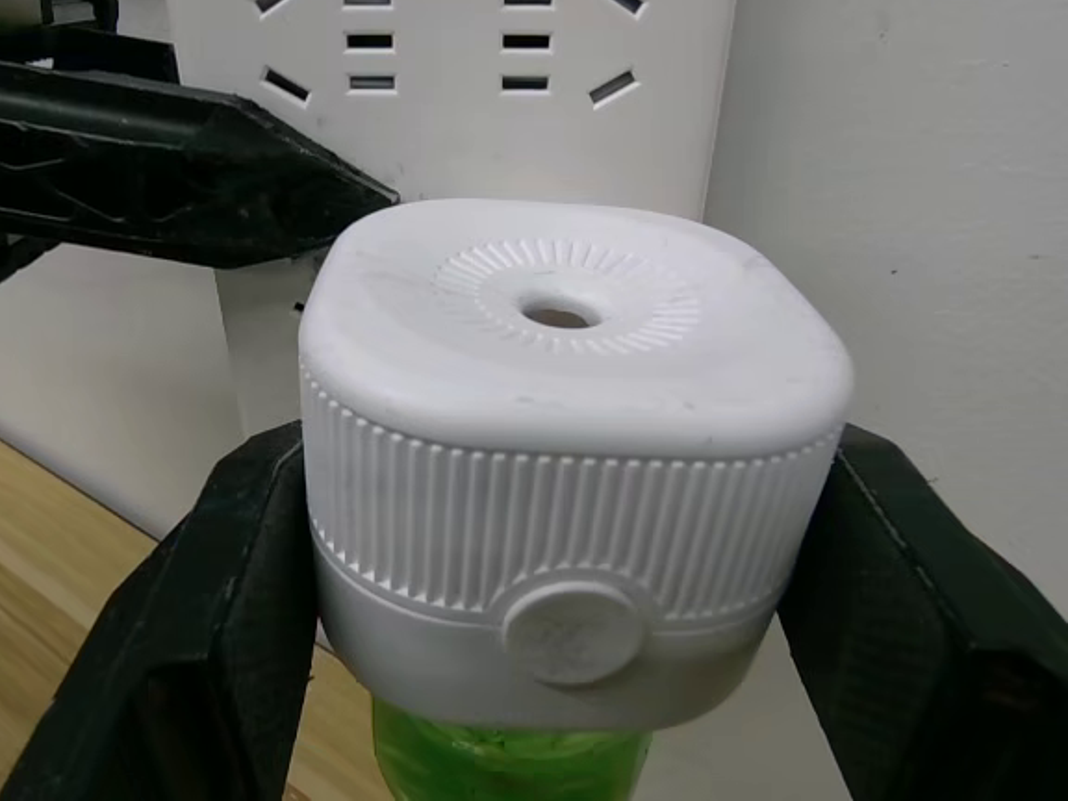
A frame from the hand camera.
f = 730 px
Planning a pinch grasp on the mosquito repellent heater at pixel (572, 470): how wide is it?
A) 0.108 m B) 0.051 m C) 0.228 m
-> B)
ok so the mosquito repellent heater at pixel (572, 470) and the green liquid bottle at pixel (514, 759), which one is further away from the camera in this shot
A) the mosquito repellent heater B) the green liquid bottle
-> B)
